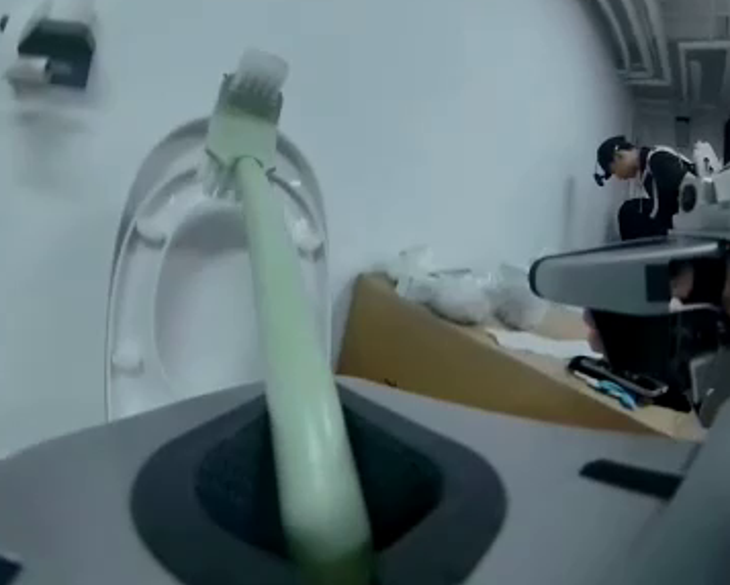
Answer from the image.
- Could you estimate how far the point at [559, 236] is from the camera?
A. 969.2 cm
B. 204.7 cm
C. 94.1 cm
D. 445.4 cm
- B
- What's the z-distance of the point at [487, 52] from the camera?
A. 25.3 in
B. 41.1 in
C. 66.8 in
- B
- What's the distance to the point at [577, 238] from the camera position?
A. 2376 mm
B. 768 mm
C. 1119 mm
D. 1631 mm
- A
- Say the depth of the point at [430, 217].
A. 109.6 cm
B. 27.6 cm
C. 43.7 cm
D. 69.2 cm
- A
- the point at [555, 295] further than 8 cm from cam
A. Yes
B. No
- A
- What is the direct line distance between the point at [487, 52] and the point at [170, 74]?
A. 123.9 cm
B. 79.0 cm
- A
